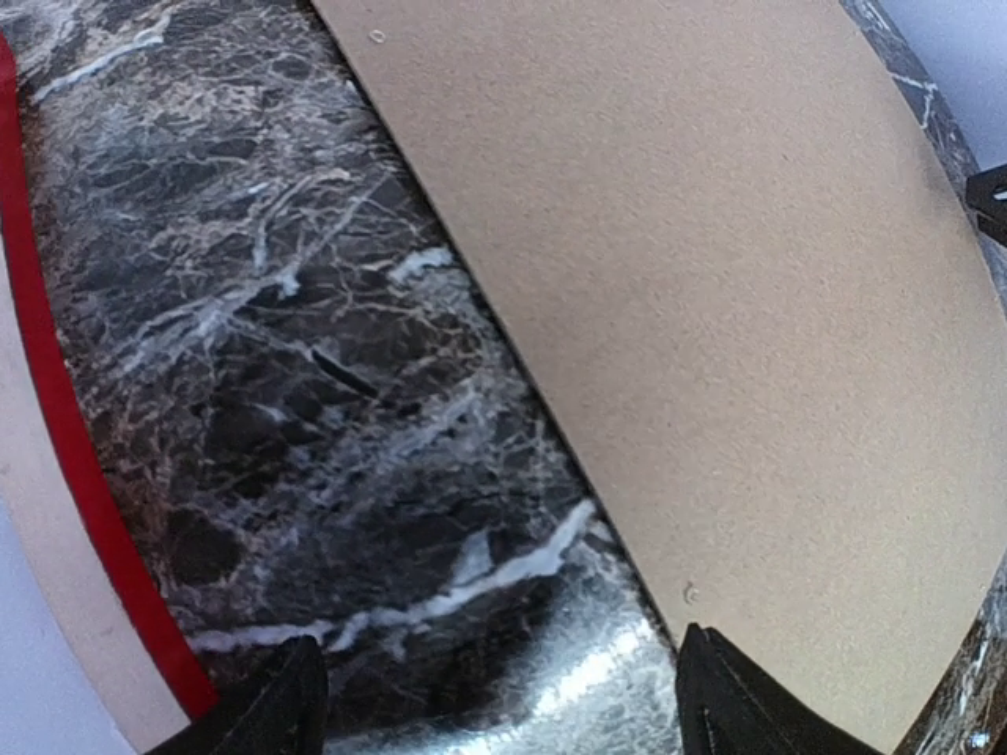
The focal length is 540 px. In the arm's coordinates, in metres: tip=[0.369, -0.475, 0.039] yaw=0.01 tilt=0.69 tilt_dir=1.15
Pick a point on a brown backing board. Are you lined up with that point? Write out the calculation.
Brown backing board: at (694, 197)
Where the gripper would land, going straight down: (472, 639)
Offset right in the image ~ 0.069 m
Offset up in the image ~ 0.118 m
Image right, in the arm's axes = (cos(yaw), sin(yaw)) = (cos(0.01), sin(0.01)) = (1.000, 0.010)
Image up, in the arm's axes = (-sin(yaw), cos(yaw)) = (-0.010, 1.000)
Move = offset right * image right + offset up * image up = 0.069 * (1.000, 0.010) + 0.118 * (-0.010, 1.000) = (0.068, 0.119) m
Goal = tip + move = (0.369, -0.475) + (0.068, 0.119) = (0.437, -0.356) m
Length of the move = sqrt(0.068**2 + 0.119**2) = 0.137 m
Lined up (within 0.02 m)? 0.137 >= 0.02, so no
